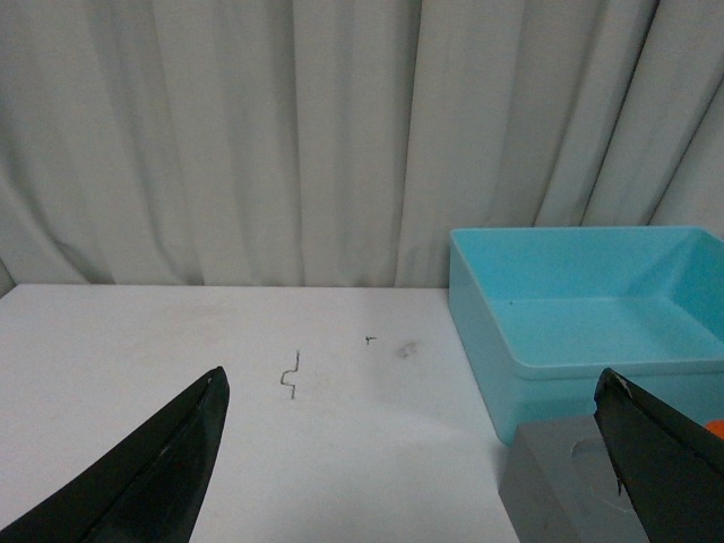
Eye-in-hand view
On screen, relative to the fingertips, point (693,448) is lower.
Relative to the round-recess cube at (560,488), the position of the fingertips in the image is higher.
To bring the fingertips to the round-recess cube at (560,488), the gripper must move 0.111m right, 0.175m down and 0.092m forward.
